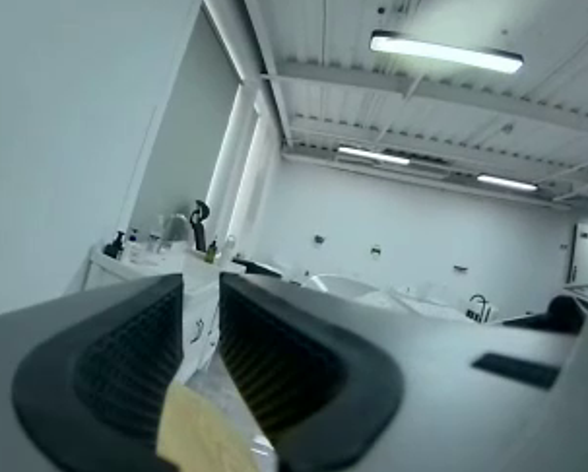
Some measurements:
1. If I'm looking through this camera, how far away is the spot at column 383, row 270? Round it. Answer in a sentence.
The spot at column 383, row 270 lies at roughly 5.5 metres from the camera.
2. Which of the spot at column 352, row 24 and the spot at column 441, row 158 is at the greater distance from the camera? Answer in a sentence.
Comparing the spot at column 352, row 24 with the spot at column 441, row 158, the object at greater depth is the spot at column 441, row 158.
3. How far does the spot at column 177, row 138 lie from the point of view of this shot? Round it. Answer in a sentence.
The distance from the camera to the spot at column 177, row 138 comes out to 1.9 metres.
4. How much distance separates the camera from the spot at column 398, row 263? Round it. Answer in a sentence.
The spot at column 398, row 263 is at a depth of 5.5 metres.
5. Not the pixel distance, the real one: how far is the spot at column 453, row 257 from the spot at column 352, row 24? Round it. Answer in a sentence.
The spot at column 352, row 24 lies at a distance from the spot at column 453, row 257 of about 4.7 metres.
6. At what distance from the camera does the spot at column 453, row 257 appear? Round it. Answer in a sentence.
The spot at column 453, row 257 sits 5.6 metres from the camera.
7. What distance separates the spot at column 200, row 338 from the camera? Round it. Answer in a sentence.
From the lens, the spot at column 200, row 338 is about 1.6 metres away.
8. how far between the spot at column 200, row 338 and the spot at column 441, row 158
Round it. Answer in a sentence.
Between the spot at column 200, row 338 and the spot at column 441, row 158, the distance is 4.8 metres.
